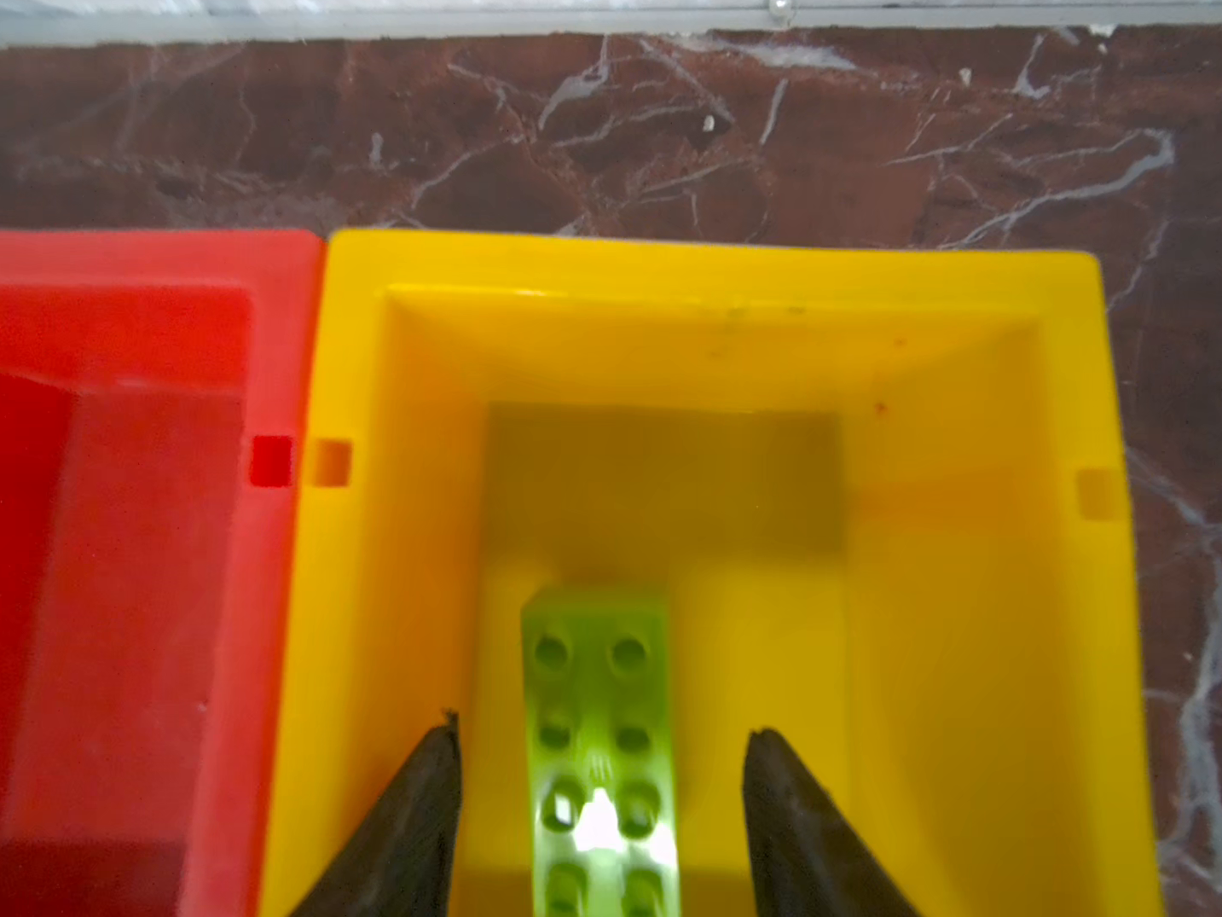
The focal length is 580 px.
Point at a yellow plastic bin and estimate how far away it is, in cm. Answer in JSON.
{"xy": [817, 439], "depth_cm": 15.9}
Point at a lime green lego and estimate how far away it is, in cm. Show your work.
Location: (595, 635)
Endpoints: (529, 763), (672, 757)
Apparent size = √((672 − 529)² + (763 − 757)²) = 143 px
Actual size ≈ 2.9 cm
Depth = focal length × actual size / apparent size = 580 × 2.9 / 143 = 11.8 cm
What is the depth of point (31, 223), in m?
0.179
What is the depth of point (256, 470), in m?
0.086
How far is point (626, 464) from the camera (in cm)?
15.9
